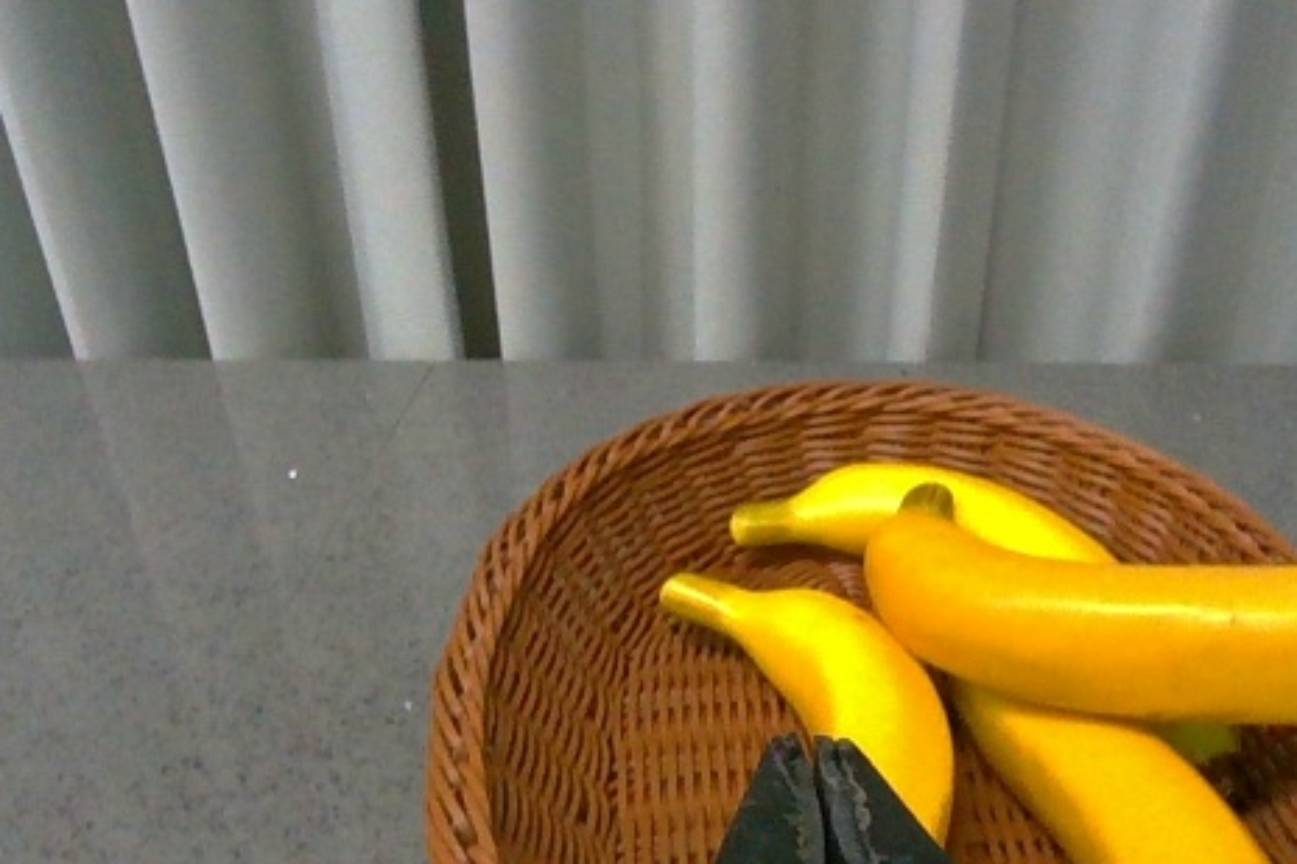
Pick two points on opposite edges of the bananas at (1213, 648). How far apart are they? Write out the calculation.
Real size ≈ 4.1 cm
Edges: (1206, 721), (1222, 565)
Size in pixels = √((1222 - 1206)² + (721 - 565)²) = 157 px
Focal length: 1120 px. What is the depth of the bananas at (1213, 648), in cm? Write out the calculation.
Distance from the camera = focal length · real size / size in pixels = 1120 · 4.1 / 157 = 29.2 cm
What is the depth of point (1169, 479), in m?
0.390
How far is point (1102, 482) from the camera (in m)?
0.409
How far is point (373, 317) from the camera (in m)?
0.666
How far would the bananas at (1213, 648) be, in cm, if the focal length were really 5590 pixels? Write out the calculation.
Distance from the camera = focal length · real size / size in pixels = 5590 · 4.1 / 157 = 146.0 cm
